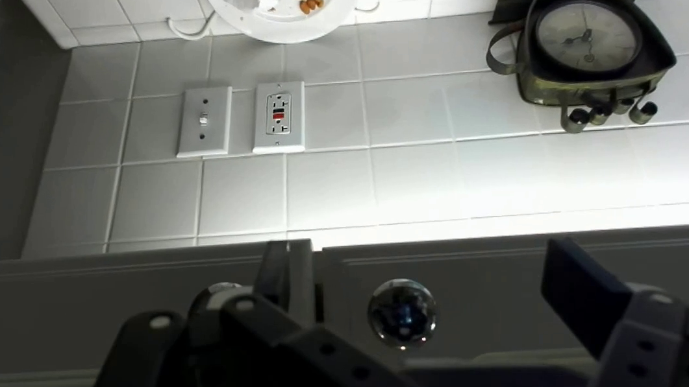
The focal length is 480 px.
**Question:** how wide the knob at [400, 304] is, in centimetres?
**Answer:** approximately 3.0 centimetres

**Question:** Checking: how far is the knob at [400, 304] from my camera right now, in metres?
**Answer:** approximately 0.208 metres

